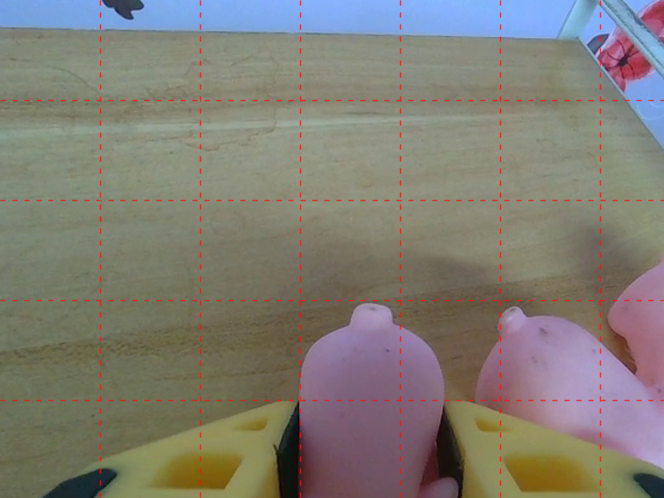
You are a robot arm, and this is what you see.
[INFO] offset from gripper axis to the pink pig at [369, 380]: Left: 0 centimeters and up: 1 centimeter
